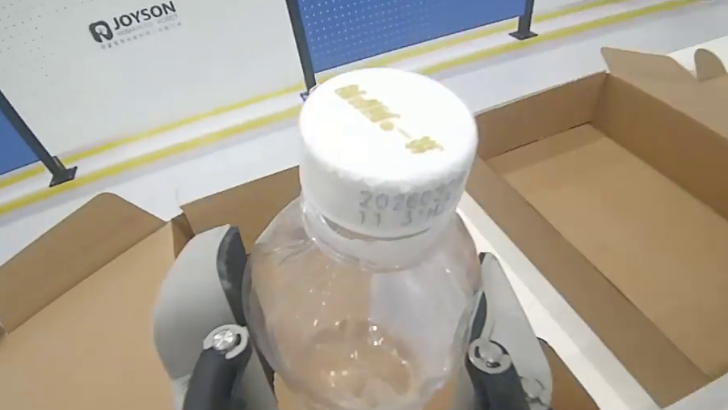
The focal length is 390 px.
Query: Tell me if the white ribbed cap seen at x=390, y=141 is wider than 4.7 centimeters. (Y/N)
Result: N
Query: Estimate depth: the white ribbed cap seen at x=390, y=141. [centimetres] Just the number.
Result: 7.4
